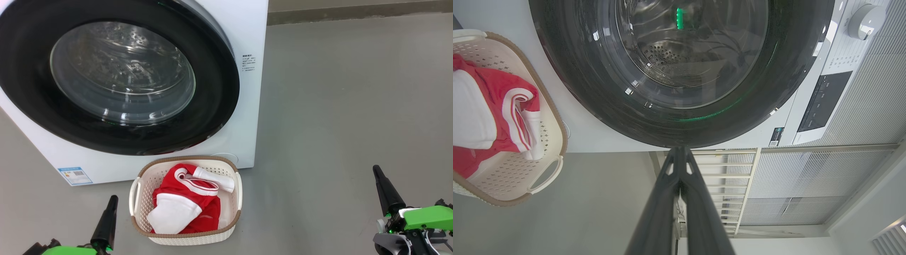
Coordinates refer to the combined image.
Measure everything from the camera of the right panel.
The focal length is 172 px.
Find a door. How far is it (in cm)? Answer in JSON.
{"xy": [594, 106], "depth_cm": 36.4}
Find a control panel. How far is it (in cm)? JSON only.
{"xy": [825, 100], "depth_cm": 39.2}
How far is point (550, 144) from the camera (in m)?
0.42
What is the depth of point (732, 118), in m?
0.37
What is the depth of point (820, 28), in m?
0.24
